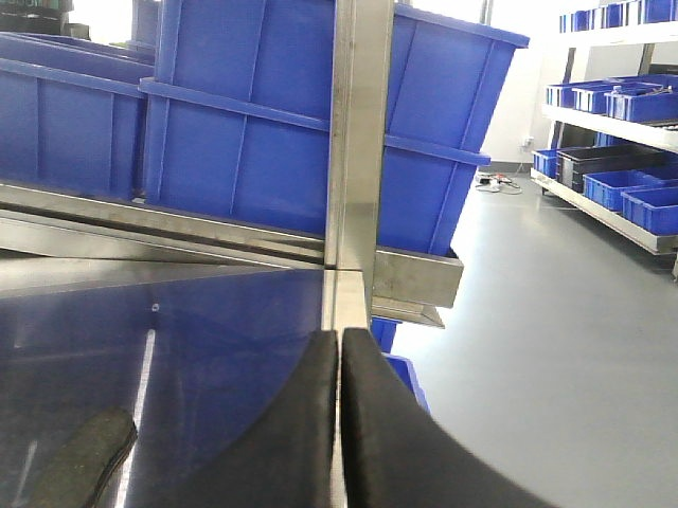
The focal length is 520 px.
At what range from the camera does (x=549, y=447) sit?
5.209 feet

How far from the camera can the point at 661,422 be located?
1.728 metres

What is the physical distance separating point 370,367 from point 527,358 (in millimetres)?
2124

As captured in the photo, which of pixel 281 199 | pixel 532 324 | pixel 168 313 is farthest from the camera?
pixel 532 324

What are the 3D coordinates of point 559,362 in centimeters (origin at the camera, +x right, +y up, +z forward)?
(84.3, -47.5, 203.9)

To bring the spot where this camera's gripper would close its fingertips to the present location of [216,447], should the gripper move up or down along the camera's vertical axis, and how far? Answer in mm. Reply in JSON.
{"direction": "down", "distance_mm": 111}

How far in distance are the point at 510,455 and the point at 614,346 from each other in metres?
0.913

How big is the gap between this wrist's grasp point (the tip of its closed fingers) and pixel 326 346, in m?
0.016

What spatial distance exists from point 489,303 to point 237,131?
6.591 feet

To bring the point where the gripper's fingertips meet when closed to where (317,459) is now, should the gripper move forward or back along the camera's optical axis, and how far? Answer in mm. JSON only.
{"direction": "back", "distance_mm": 51}

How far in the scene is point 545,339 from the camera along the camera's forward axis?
219.9 centimetres

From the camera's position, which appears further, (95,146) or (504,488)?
(95,146)

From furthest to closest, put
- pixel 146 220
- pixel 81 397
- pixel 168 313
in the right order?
pixel 146 220 → pixel 168 313 → pixel 81 397

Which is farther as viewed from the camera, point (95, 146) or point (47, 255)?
point (95, 146)

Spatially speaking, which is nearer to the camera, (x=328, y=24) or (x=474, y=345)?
(x=328, y=24)

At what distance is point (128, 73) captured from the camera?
0.916 metres

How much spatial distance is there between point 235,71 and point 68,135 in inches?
10.37

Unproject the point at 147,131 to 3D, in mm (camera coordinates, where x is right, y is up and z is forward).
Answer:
(-259, 145, 708)

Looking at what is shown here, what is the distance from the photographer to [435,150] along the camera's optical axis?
0.706m

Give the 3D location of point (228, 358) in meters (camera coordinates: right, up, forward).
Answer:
(-0.098, -0.104, 0.461)

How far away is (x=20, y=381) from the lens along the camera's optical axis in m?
0.412

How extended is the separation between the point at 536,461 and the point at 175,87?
4.670 ft

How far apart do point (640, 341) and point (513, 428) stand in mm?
934

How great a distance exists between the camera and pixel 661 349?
2.177 m

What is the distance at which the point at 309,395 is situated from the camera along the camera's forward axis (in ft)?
0.287

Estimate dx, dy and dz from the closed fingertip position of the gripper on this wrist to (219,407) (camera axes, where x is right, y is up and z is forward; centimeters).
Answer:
(-9.1, -9.7, 27.6)

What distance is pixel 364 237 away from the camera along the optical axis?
656 mm
